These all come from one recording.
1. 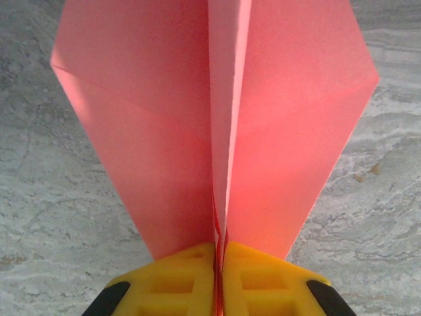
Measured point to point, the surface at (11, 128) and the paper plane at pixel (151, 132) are 2.4in apart.
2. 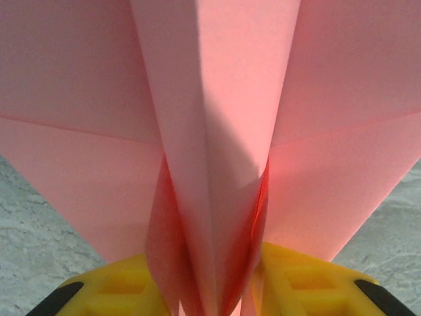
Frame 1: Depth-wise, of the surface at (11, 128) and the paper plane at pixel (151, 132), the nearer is the paper plane at pixel (151, 132).
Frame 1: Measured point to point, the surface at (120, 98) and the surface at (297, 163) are 2.0in apart.
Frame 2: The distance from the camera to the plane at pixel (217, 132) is 2.3in.
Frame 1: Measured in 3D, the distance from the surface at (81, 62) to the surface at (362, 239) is 4.9in.
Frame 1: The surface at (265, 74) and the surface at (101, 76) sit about 1.6in from each other.
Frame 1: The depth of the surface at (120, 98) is 2.5in.
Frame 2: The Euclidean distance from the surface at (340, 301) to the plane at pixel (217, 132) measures 1.8in.
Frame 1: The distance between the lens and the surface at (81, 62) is 2.4in.
